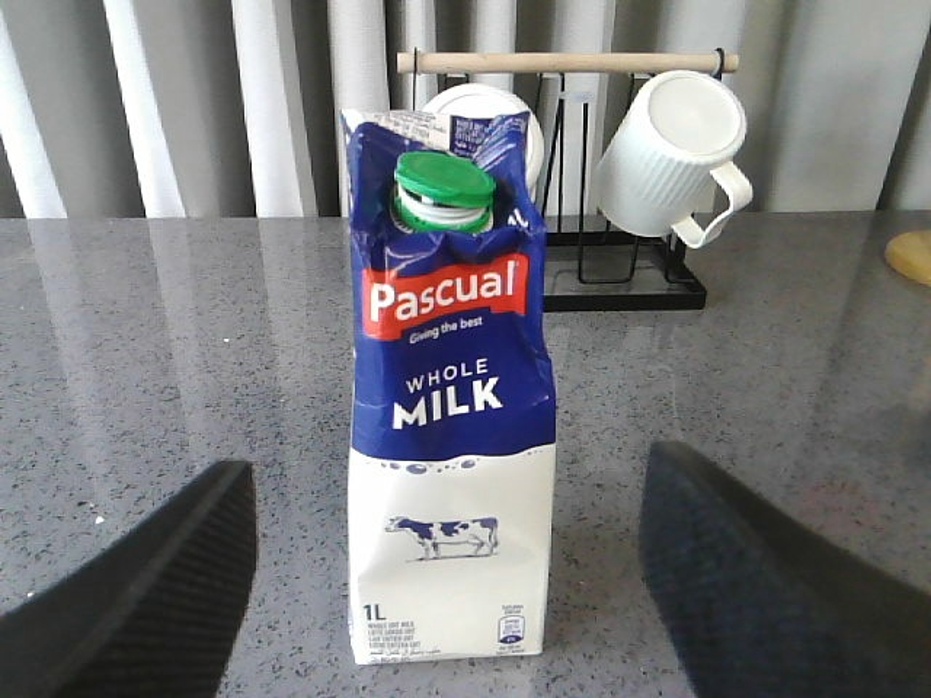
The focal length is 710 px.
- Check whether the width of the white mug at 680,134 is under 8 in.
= Yes.
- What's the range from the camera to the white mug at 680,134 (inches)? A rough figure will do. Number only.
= 18
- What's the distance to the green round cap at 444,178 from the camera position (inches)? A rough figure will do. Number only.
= 8
